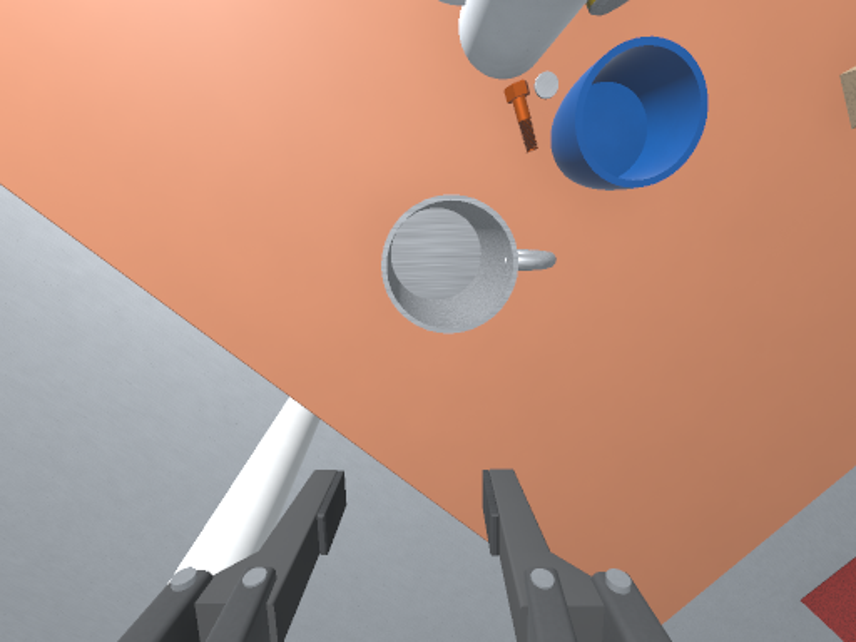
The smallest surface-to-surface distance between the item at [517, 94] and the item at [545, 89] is 0.9 centimetres.
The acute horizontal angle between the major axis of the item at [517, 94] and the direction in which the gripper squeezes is 72 deg.
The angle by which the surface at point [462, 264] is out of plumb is 90 deg.
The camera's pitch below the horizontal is 75 deg.
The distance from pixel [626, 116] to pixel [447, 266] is 17.5 centimetres.
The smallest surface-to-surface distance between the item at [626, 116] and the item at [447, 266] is 5.7 centimetres.
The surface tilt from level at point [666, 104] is 85 deg.
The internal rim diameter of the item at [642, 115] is 7.8 centimetres.
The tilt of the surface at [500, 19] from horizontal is 90 deg.
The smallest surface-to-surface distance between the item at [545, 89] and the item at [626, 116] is 0.8 centimetres.
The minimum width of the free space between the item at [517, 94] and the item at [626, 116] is 1.1 centimetres.
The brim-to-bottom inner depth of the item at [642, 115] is 4.8 centimetres.
